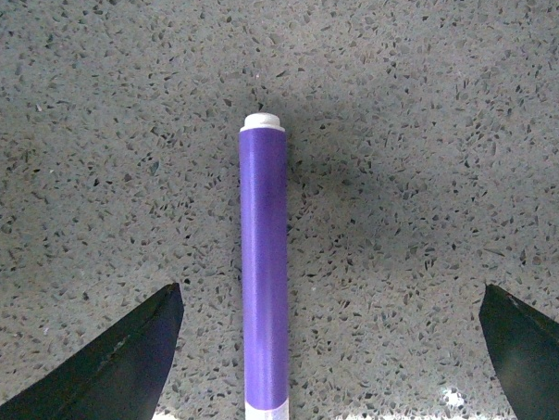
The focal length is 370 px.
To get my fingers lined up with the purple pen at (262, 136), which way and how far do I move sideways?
Best guess: 2 cm to the left.
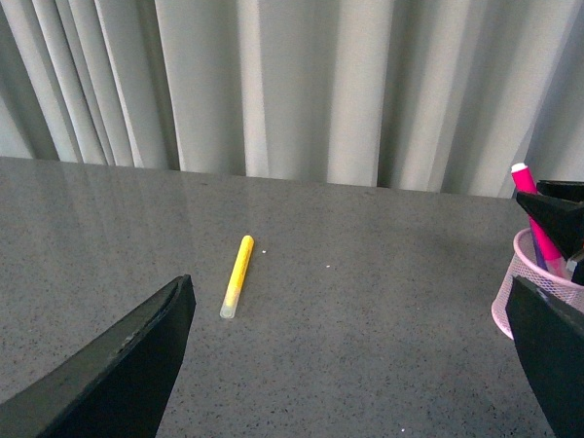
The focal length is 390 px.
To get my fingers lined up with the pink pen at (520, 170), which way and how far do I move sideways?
Best guess: 17 cm to the right.
